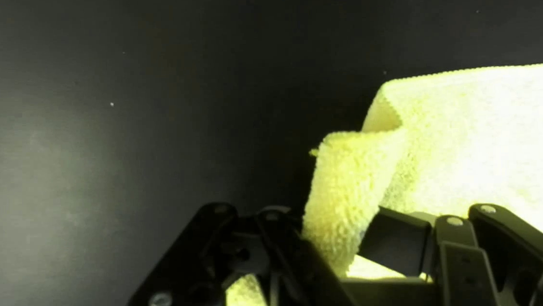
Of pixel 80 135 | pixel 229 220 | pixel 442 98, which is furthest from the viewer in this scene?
pixel 80 135

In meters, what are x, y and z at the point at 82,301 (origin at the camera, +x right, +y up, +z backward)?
(-0.109, -0.086, -0.202)

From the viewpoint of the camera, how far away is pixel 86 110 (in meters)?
0.191

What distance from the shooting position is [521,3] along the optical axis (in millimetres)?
187

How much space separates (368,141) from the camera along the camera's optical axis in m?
0.116

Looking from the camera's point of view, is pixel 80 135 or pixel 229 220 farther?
pixel 80 135

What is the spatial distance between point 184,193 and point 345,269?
4.92 inches

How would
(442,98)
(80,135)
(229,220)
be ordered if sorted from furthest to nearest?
(80,135) > (442,98) > (229,220)

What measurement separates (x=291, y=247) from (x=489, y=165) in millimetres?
121

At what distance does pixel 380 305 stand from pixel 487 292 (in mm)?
24

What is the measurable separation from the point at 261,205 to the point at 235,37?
92 mm

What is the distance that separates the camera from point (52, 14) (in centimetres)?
18.5

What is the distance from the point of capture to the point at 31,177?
194mm

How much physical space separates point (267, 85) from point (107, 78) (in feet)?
0.283

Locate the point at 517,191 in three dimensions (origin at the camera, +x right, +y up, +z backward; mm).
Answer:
(120, -19, -176)

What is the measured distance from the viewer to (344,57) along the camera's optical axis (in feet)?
0.621

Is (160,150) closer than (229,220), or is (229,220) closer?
(229,220)

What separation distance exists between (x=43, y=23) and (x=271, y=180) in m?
0.148

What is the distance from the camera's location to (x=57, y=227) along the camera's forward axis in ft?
0.646

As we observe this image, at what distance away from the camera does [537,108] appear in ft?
0.563

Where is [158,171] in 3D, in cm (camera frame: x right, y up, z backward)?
(-6.3, -1.0, -19.5)

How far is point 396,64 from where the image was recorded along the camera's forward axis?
190mm

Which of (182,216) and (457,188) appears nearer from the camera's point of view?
(457,188)
